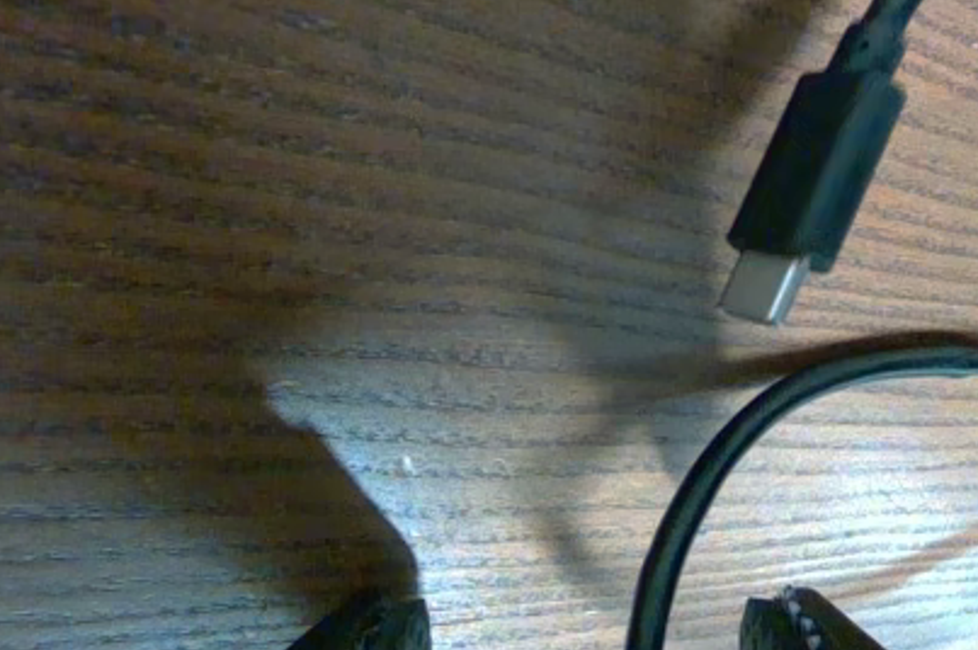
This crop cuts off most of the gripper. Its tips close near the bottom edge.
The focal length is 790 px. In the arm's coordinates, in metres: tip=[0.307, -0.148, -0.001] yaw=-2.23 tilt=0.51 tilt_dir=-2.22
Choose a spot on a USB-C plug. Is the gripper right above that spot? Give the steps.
USB-C plug: pixel (809, 173)
Going straight down, the gripper lands at: (528, 569)
Gap right in the image ≈ 0.025 m
Gap up in the image ≈ 0.055 m
Image right, in the arm's axes = (cos(yaw), sin(yaw)) = (cos(-2.23), sin(-2.23)) = (-0.612, -0.790)
Image up, in the arm's axes = (-sin(yaw), cos(yaw)) = (0.790, -0.612)
Move = gap right * image right + gap up * image up = 0.025 * (-0.612, -0.790) + 0.055 * (0.790, -0.612) = (0.028, -0.053) m
Goal = tip + move = (0.307, -0.148) + (0.028, -0.053) = (0.335, -0.201) m
Distance to move = sqrt(0.028^2 + (-0.053)^2) = 0.060 m
Lined up (within 0.02 m)? 0.060 >= 0.02, so no
